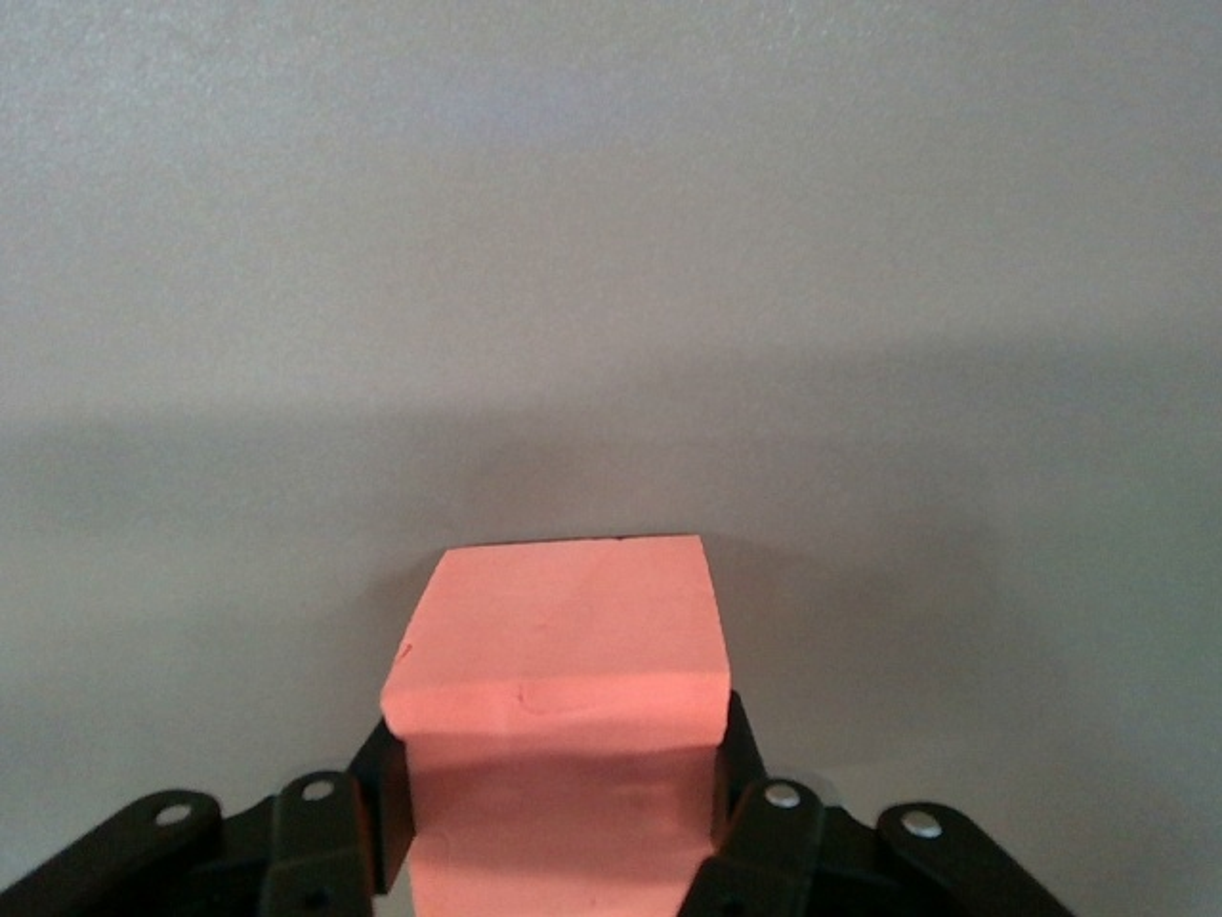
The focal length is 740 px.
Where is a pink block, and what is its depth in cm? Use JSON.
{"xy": [558, 688], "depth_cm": 13.1}
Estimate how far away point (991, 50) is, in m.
0.157
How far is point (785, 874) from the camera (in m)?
0.089
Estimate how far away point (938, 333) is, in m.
0.176
